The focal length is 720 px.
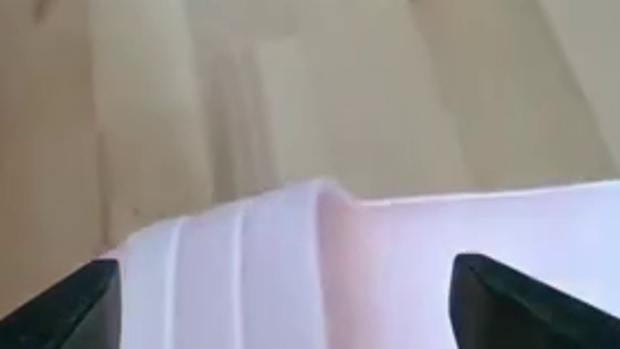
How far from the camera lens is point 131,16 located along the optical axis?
318 millimetres

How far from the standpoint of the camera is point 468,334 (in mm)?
103

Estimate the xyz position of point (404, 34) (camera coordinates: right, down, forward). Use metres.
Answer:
(0.037, -0.056, 0.292)

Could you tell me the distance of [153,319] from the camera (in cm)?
21.0

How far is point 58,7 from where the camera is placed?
327 millimetres

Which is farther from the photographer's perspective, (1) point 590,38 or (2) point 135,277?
(1) point 590,38

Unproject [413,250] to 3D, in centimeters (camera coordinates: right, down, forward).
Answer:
(3.2, 2.4, 23.7)

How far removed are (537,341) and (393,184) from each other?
18.0cm

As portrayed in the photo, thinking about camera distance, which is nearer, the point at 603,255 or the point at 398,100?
the point at 603,255

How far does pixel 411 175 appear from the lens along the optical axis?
26.6cm

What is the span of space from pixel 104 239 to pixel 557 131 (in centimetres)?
17.2

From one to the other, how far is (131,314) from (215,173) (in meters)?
0.08

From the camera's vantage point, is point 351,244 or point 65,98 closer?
point 351,244

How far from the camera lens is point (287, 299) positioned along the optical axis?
208 mm

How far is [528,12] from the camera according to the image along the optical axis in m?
0.29

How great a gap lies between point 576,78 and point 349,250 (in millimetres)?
112

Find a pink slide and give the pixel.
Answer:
[435, 328]

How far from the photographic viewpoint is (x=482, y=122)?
270mm
